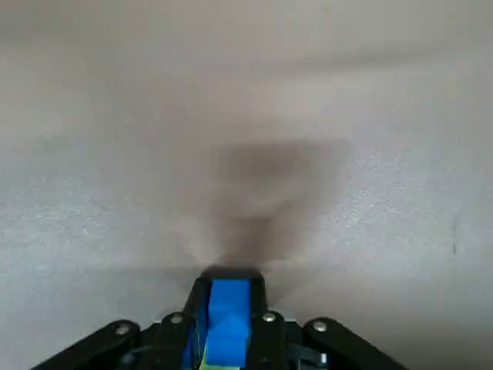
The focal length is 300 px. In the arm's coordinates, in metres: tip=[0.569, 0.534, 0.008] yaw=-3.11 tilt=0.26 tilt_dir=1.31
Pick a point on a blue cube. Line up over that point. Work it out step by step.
Blue cube: at (229, 319)
Where the gripper would land: (231, 290)
Offset right in the picture ≈ 0.003 m
Offset up in the picture ≈ 0.012 m (measured in the arm's xy plane; from this camera angle, the point appears below the landing spot)
Picture right, in the arm's axes = (cos(yaw), sin(yaw)) = (cos(-3.11), sin(-3.11)) = (-1.000, -0.032)
Picture up, in the arm's axes = (-sin(yaw), cos(yaw)) = (0.032, -1.000)
Move = offset right · picture right + offset up · picture up = 0.003 · (-1.000, -0.032) + 0.012 · (0.032, -1.000) = (-0.003, -0.012) m
Target = tip + move = (0.569, 0.534) + (-0.003, -0.012) = (0.566, 0.522) m
Length of the move = √((-0.003)² + (-0.012)²) = 0.012 m
Lined up before the move (within 0.02 m)? 0.012 < 0.02, so yes
